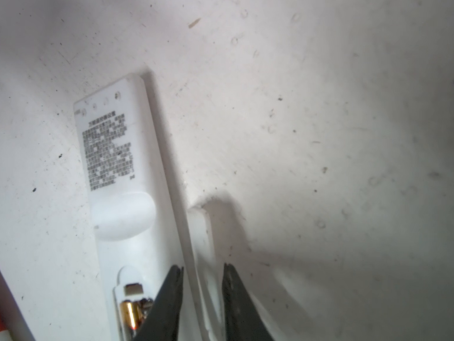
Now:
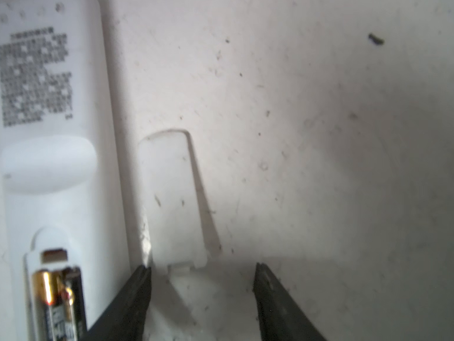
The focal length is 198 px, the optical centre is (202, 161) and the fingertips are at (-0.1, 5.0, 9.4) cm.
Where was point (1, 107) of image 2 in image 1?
[88, 176]
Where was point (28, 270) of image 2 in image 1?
[117, 301]
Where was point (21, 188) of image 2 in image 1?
[106, 236]
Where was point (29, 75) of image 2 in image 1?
[103, 150]
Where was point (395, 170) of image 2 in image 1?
out of view
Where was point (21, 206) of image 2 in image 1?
[107, 250]
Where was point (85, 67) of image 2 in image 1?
[139, 136]
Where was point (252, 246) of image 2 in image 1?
[309, 305]
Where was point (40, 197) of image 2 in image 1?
[119, 242]
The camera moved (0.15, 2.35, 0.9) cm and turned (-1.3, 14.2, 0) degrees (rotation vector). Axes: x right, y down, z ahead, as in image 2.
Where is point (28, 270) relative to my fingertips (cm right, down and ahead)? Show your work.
Match in image 1: (117, 301)
Lens distortion: small, but non-square pixels can throw off triangulation
Depth by eye ≈ 8.2 cm
Right of the camera ≈ -7.2 cm
Down from the camera ≈ 4.2 cm
From the fingertips = (right, down, depth) - fingertips = (-7.2, 4.2, 8.2) - (-0.1, 5.0, 9.4) = (-7.1, -0.8, -1.2) cm
Between the fingers? no
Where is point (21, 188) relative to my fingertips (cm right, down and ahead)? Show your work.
Match in image 1: (106, 236)
Lens distortion: small, but non-square pixels can throw off triangulation
Depth by eye ≈ 8.3 cm
Right of the camera = (x - centre x) * depth / focal length = (21 - 202) * 8.3 / 198 = -7.6 cm
Down from the camera = (y - centre y) * depth / focal length = (188 - 161) * 8.3 / 198 = 1.1 cm
From the fingertips = (right, down, depth) - fingertips = (-7.6, 1.1, 8.3) - (-0.1, 5.0, 9.4) = (-7.5, -3.9, -1.1) cm
Between the fingers? no
